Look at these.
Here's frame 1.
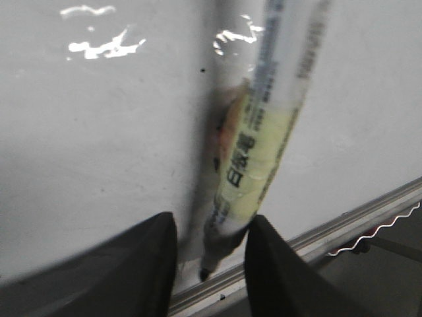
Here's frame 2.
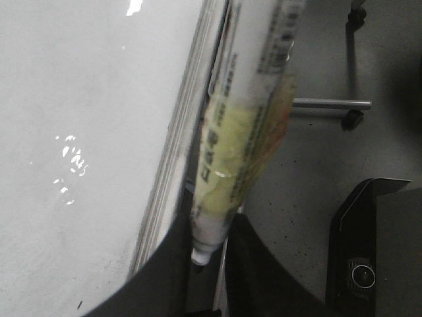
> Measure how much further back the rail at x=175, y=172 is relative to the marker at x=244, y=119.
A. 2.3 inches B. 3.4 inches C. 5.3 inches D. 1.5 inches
C. 5.3 inches
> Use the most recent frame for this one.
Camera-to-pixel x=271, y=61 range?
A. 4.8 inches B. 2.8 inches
B. 2.8 inches
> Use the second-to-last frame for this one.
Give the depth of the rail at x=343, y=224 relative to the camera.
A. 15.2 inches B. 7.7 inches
B. 7.7 inches
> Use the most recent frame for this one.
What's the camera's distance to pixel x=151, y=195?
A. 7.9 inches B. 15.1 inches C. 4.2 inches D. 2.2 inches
A. 7.9 inches
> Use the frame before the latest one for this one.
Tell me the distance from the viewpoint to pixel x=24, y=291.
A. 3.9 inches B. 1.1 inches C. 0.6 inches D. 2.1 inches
A. 3.9 inches
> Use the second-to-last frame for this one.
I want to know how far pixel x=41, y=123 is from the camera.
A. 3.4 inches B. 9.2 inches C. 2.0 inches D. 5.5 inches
A. 3.4 inches
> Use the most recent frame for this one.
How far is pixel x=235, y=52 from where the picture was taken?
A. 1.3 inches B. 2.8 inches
B. 2.8 inches
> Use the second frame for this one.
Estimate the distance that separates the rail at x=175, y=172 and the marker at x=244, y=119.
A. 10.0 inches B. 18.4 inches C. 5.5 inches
C. 5.5 inches
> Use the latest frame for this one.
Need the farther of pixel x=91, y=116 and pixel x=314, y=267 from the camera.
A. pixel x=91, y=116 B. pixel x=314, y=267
B. pixel x=314, y=267
